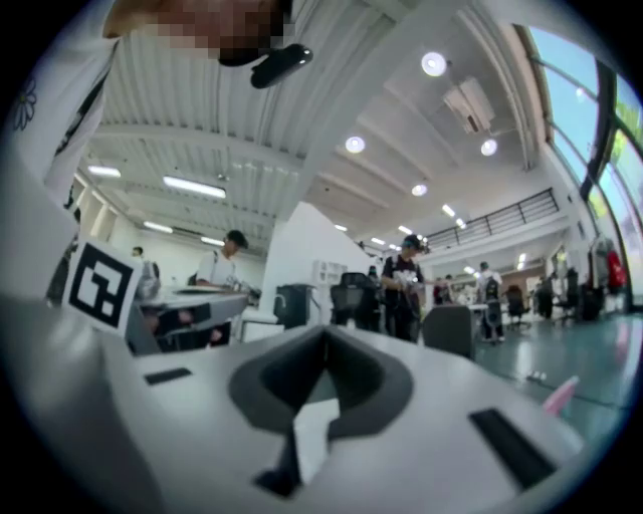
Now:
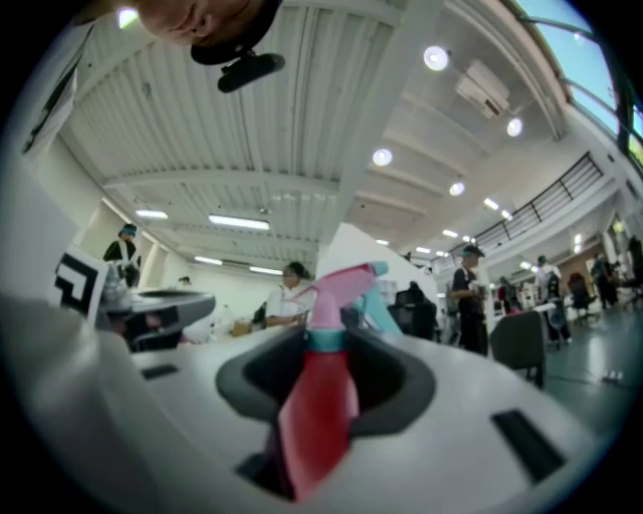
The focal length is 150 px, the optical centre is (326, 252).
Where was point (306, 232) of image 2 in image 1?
[264, 206]
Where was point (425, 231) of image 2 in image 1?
[383, 224]
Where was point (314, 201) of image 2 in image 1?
[276, 174]
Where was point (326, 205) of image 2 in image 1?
[287, 180]
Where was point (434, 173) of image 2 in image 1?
[401, 170]
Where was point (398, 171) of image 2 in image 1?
[368, 161]
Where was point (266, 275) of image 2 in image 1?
[217, 247]
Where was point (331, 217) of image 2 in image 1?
[291, 194]
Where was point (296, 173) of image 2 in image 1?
[262, 142]
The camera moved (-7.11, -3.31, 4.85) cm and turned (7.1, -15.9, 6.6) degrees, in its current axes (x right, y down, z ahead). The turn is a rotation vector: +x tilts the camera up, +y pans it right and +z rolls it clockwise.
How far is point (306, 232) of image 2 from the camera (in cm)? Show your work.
Match in image 1: (264, 206)
Lens distortion: small
Without the rotation = (264, 206) rotated by (-7.1, 15.9, -6.6) degrees = (306, 233)
Parallax in y = 233 - 232 = 1 px, too small to triangulate
Depth by eye ≈ 338.4 cm
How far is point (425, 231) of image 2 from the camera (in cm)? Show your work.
Match in image 1: (383, 224)
Lens distortion: too large to triangulate
Depth by eye ≈ 720.5 cm
